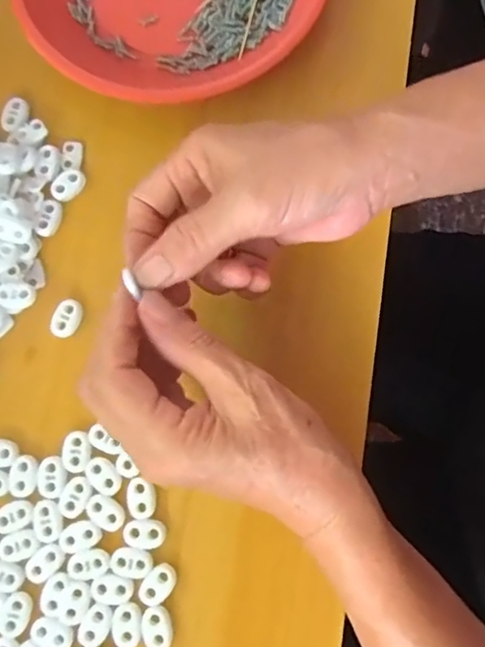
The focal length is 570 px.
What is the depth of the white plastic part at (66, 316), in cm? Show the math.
Edges: (66, 299), (66, 338)
Real size ≈ 2.3 cm
Size in the image = 338 - 299 = 39 px
Distance = focal length · real size / size in the image = 570 · 2.3 / 39 = 33.6 cm
